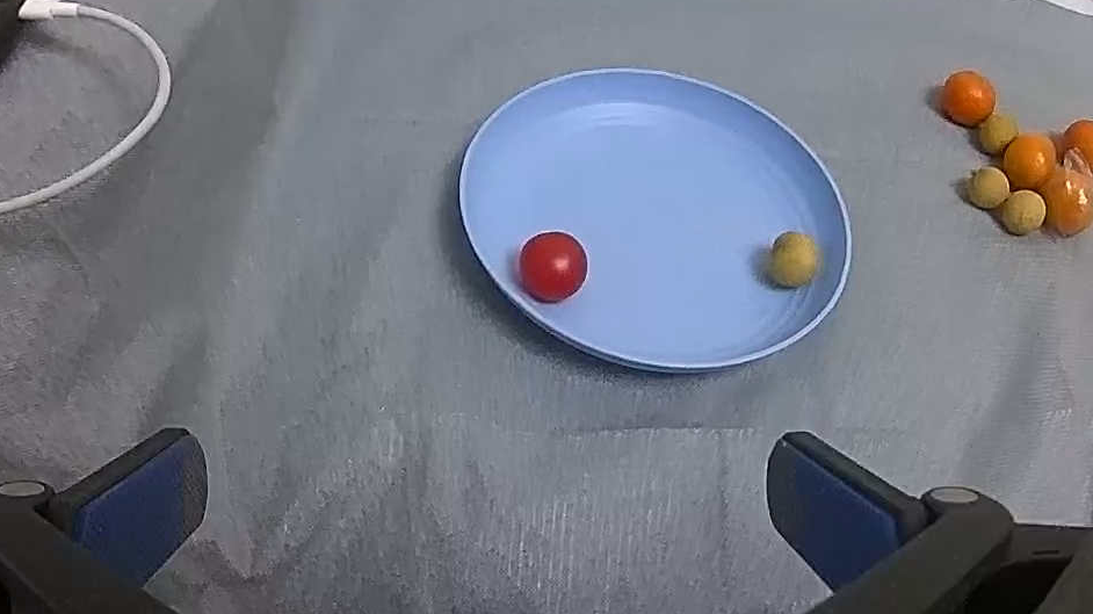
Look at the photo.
### Ignore everything else; how wide is the blue plate?
198 millimeters.

### Measure the yellow-green fruit at pixel 791,258 to the blue plate at pixel 668,174, straight line.
86 millimeters.

### Compute the depth of the red tomato at pixel 552,264 in camera coordinates.
390 millimeters.

### What distance separates the blue plate from the camera?
457 millimeters.

